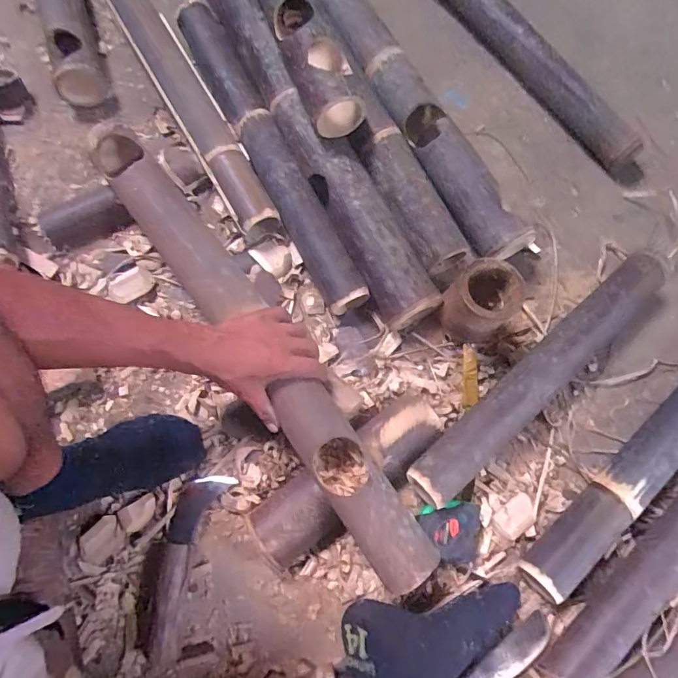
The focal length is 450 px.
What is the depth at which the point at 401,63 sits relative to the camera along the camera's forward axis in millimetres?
721

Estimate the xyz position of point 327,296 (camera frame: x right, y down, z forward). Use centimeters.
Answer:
(-1.7, -6.4, 68.4)

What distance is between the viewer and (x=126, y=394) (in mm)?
647

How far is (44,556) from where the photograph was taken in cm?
52.5

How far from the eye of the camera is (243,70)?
2.487ft

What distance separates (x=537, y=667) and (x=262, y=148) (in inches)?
31.18

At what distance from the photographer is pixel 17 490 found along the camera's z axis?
1.412 ft

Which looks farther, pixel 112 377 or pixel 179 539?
pixel 112 377

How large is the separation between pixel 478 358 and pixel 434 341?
0.223 ft

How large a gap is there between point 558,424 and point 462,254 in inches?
11.12

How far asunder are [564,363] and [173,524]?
55.3 cm

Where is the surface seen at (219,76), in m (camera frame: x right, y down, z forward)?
(-0.199, -0.434, 0.747)

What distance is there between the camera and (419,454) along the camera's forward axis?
1.925 ft

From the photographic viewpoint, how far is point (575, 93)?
2.463 ft

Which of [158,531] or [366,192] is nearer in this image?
[158,531]

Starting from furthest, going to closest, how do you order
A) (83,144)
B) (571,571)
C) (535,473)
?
(83,144) > (535,473) > (571,571)

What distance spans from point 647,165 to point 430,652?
0.781 meters

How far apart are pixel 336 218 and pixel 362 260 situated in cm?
7.3

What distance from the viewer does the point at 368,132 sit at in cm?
67.3

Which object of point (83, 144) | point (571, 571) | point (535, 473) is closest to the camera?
point (571, 571)

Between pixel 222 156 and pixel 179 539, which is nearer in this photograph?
pixel 179 539

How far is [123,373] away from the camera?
0.645 m

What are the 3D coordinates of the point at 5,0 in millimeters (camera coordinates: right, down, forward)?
(-575, -584, 777)
